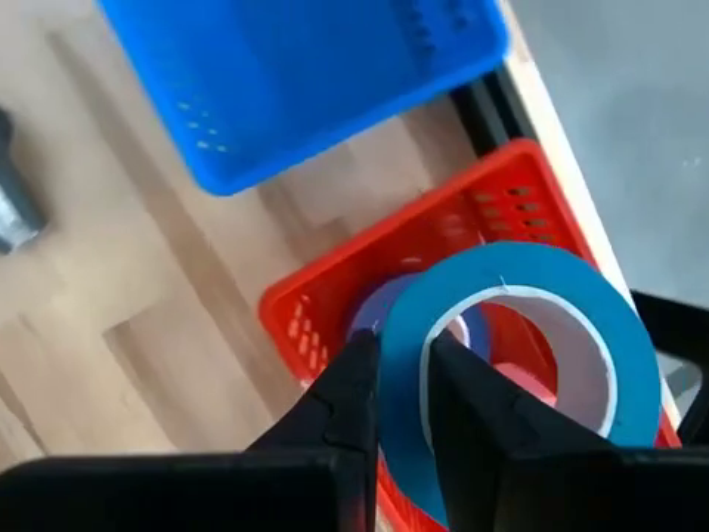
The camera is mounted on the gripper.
Determine whether the blue tape roll at <514, 348> is located at a distance greater than 40 cm from the camera. Answer: no
In three-dimensional space, how far apart are the blue tape roll at <514, 348> and the red basket at <321, 302>? Tell me briefly. Answer: Estimated: 9.0 cm.
Distance of the red basket at <321, 302> from the lens? Tell me briefly. Answer: Close to 20.9 cm.
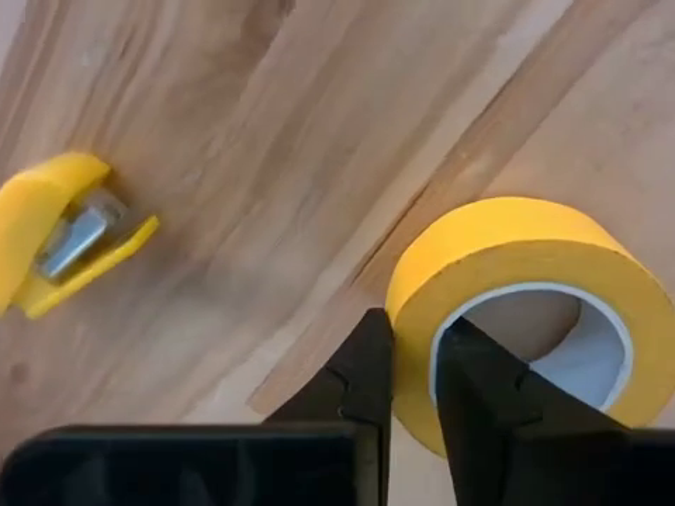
Determine whether the yellow tape roll at <540, 323> is located at a distance greater than 5 cm from the camera. Answer: yes
In three-dimensional space, how far apart are the small yellow stapler at <47, 231> and the spot at <149, 397>? Tell me briefly. Answer: Estimated: 6.3 cm.
Distance of the small yellow stapler at <47, 231> from the lens? Tell me briefly. Answer: Close to 10.4 cm.
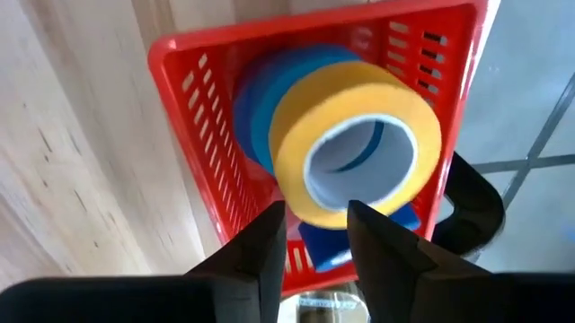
Determine whether the spot at <65, 110> is located at a distance greater than 7 cm from the camera. Answer: yes
In three-dimensional space, how far apart are the yellow tape roll at <360, 143> and the spot at <64, 51>? Tell me briefly. Answer: Estimated: 14.0 cm.
Distance of the yellow tape roll at <360, 143> from the lens? Tell me briefly. Answer: Close to 12.0 cm.
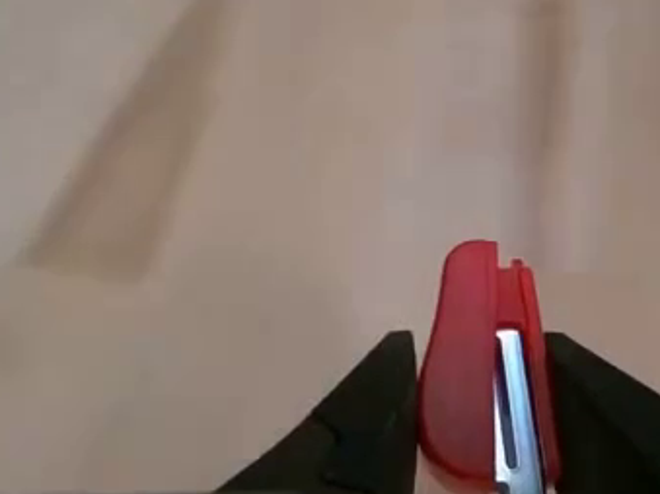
Determine whether the small red stapler at <477, 384> is located at a distance greater than 6.2 cm from the camera. Answer: yes
In three-dimensional space, how far apart are the small red stapler at <477, 384> and the spot at <481, 119>? Tell me briefly. Answer: Estimated: 9.1 cm.
Distance of the spot at <219, 176> from the lens? Tell me briefly. Answer: Close to 16.7 cm.
